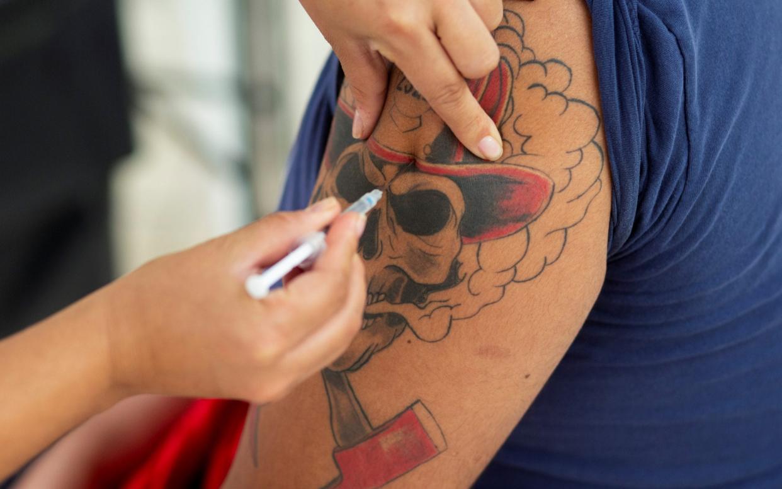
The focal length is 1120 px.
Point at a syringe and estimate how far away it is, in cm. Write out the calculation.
Pixel: (303, 253)
Edges: (248, 293), (381, 191)
Size in pixels = √((381 - 248)² + (293 - 191)²) = 168 px
Actual size ≈ 8.3 cm
Depth = focal length × actual size / size in pixels = 1120 × 8.3 / 168 = 55.3 cm
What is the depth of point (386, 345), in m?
0.670
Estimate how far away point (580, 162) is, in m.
0.633
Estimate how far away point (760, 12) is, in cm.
67.0
